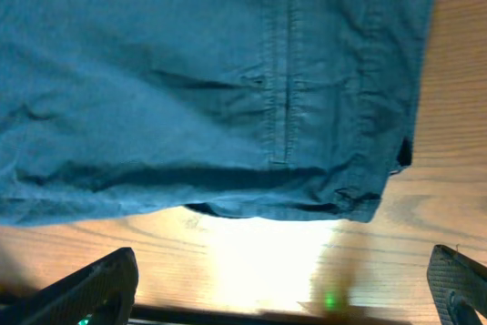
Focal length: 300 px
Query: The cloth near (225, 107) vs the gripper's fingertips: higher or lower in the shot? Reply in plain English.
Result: In the shot, the cloth near (225, 107) appears higher than the gripper's fingertips.
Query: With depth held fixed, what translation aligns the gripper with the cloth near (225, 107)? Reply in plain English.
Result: Lining up the fingers on the cloth near (225, 107) means moving them 5cm left and 1cm up.
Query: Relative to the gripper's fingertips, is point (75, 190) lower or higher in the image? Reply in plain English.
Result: In the image, point (75, 190) appears higher than the gripper's fingertips.
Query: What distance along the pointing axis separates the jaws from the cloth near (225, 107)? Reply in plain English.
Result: The remaining forward travel before the fingers are even with the cloth near (225, 107) is 18cm.
